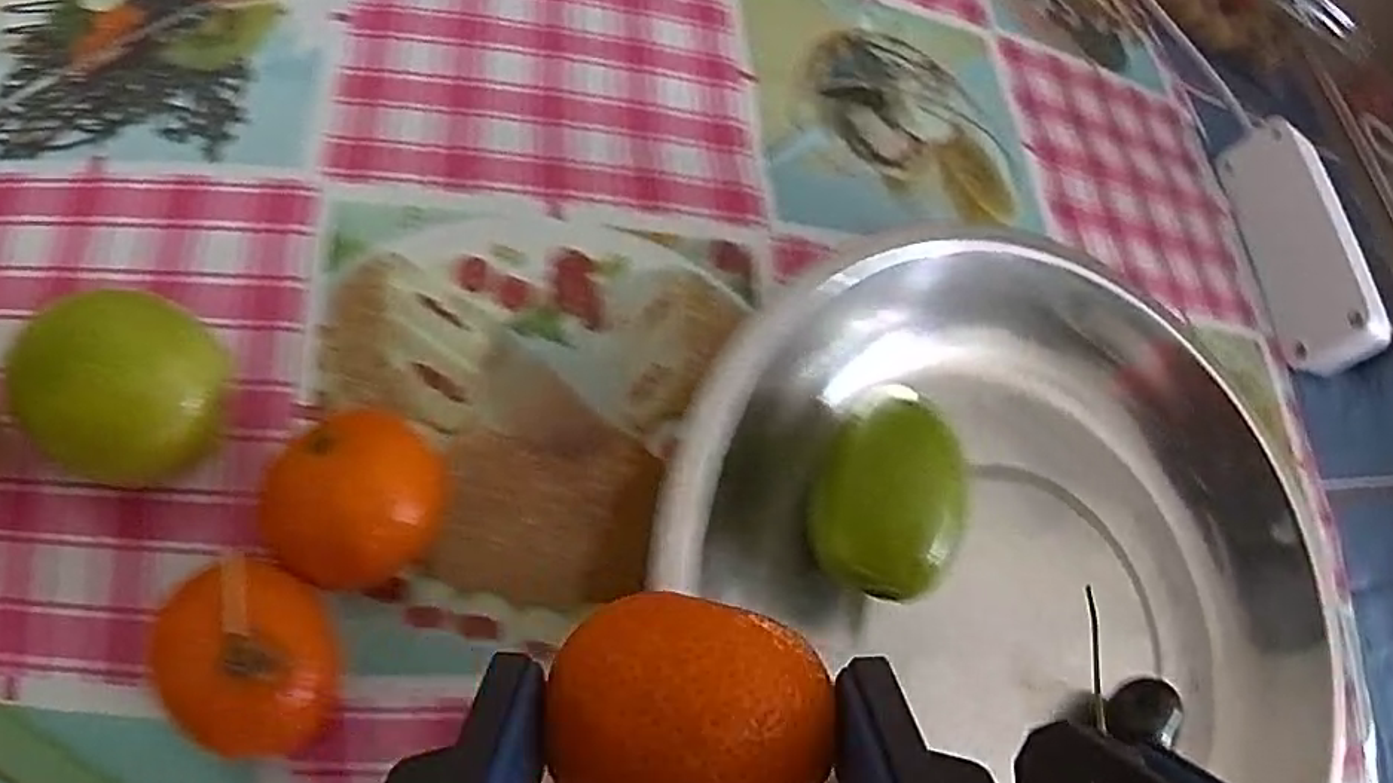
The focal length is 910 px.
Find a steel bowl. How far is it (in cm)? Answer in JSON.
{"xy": [1121, 480], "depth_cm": 26.7}
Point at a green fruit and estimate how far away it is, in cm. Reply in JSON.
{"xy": [889, 494], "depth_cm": 19.8}
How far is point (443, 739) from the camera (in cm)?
17.5
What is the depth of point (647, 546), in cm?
20.7
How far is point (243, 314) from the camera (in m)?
0.192
